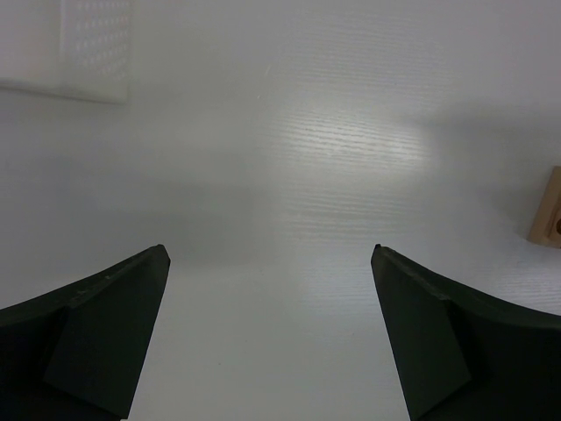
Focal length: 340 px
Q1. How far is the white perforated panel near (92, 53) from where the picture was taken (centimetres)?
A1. 19.2 centimetres

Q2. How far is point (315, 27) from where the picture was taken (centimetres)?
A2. 25.9 centimetres

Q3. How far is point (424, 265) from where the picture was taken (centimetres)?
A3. 31.8 centimetres

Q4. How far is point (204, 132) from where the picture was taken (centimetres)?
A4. 26.5 centimetres

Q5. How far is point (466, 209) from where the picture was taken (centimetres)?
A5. 31.1 centimetres

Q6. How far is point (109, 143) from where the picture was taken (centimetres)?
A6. 25.7 centimetres

